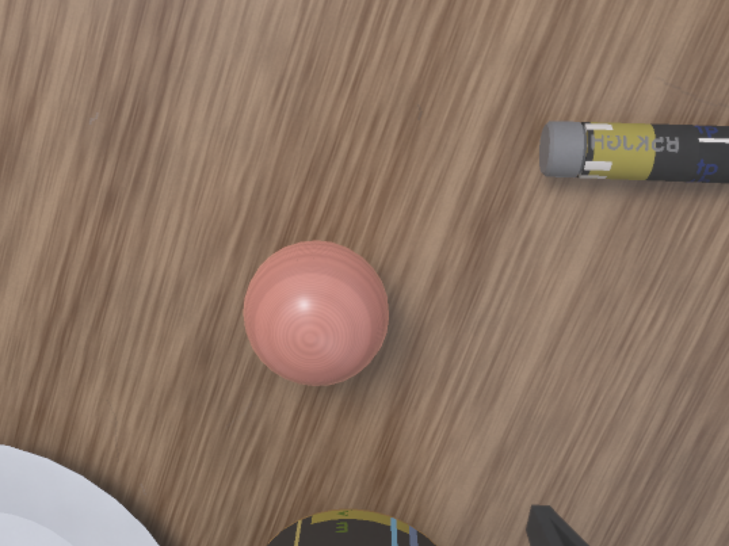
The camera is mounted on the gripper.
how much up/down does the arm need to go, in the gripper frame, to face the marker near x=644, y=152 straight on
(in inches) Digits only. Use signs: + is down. -0.5
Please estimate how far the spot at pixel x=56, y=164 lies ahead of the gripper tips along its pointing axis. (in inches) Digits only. 6.0
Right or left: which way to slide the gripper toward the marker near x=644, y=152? right
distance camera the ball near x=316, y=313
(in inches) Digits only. 8.7
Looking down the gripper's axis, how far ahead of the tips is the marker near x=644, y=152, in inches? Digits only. 4.6
